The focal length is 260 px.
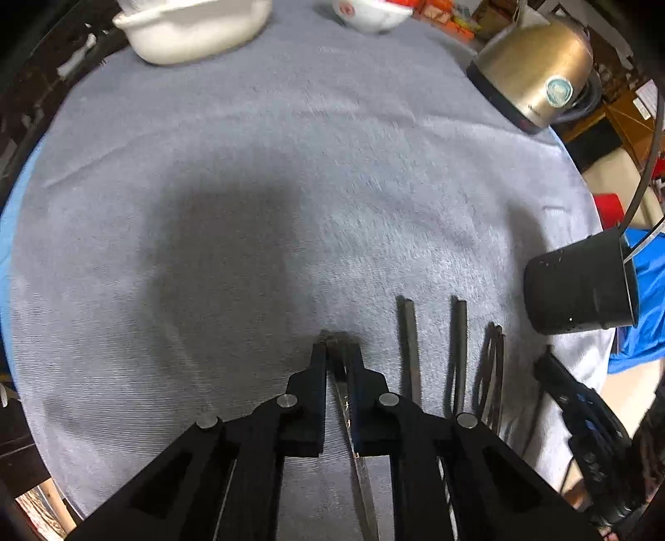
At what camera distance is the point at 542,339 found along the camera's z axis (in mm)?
171

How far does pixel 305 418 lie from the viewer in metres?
0.07

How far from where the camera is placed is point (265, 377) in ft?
0.39

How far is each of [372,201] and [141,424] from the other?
7.62 inches

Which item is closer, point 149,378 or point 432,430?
point 432,430

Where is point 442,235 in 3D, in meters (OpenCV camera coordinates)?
(0.075, -0.034, 0.160)

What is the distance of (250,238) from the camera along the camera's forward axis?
132 millimetres

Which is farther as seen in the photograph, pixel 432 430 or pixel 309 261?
pixel 309 261

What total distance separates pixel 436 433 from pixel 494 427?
132 mm

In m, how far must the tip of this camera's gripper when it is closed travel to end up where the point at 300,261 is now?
0.05

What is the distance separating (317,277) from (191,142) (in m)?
0.13

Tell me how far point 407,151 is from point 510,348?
17.1 centimetres

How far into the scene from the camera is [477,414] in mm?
140

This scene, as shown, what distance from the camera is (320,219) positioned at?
143 mm

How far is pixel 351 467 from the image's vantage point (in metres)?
0.12

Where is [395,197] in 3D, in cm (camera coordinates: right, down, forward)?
(4.2, -5.7, 15.7)

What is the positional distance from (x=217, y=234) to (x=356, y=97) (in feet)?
0.53

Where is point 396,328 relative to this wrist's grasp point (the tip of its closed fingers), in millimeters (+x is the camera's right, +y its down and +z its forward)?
(37, -10, 9)

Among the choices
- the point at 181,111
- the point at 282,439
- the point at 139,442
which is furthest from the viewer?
the point at 181,111

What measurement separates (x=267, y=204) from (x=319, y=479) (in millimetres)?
159

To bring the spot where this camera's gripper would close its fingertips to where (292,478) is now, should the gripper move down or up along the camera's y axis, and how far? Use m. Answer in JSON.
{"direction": "down", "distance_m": 0.071}

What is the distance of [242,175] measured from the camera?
138mm

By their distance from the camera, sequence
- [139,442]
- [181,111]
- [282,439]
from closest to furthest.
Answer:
[282,439], [139,442], [181,111]

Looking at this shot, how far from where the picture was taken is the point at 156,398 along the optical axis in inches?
4.06

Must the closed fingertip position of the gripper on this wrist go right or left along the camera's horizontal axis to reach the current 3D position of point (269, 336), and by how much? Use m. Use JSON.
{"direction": "left", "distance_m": 0.032}

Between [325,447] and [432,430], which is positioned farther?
[325,447]

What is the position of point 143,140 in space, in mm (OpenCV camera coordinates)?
(-139, -107, 126)
